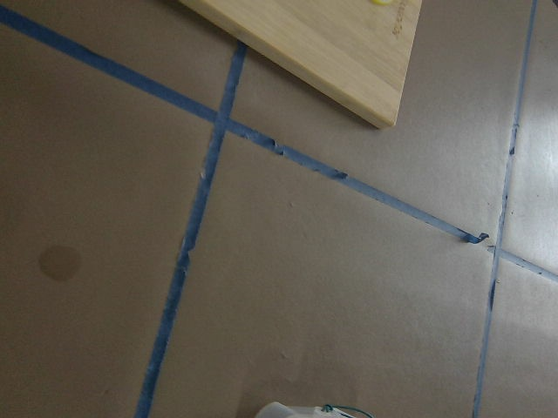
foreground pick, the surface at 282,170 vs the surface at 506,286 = the surface at 282,170
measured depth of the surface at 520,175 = 0.554 m
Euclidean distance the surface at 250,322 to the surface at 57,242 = 0.155 m
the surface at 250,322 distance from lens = 0.330 m
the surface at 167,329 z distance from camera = 0.294 m
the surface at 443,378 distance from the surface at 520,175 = 0.296 m
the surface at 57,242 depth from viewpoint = 0.258 m
